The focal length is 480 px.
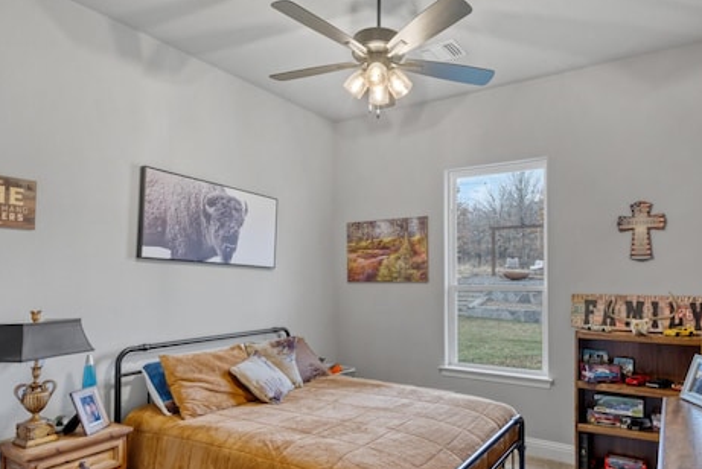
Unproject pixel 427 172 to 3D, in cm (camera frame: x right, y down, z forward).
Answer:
(70, -55, 441)

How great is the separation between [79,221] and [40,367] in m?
0.88

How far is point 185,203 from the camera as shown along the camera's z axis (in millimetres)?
3531

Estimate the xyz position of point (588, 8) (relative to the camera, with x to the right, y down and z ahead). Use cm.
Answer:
(143, -135, 292)

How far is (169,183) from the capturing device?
3444 millimetres

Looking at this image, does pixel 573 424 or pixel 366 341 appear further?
pixel 366 341

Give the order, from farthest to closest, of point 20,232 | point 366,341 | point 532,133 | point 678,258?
point 366,341
point 532,133
point 678,258
point 20,232

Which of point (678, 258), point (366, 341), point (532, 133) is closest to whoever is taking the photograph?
point (678, 258)

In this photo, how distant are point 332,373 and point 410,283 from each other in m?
1.09

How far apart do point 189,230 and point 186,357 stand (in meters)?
0.92

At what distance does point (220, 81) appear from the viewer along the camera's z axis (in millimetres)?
3902

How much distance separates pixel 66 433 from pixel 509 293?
127 inches

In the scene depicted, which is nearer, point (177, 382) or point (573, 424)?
point (177, 382)

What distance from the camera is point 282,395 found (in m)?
3.19

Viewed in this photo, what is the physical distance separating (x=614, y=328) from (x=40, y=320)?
3.59m

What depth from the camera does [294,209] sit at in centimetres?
454

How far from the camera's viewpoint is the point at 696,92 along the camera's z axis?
3253mm

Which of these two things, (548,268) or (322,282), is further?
(322,282)

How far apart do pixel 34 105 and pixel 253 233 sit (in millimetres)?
1707

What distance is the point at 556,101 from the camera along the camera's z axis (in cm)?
380

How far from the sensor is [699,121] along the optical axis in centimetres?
323

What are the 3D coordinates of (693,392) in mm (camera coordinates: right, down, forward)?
(1941, 892, 2583)

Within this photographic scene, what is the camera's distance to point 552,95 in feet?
12.5
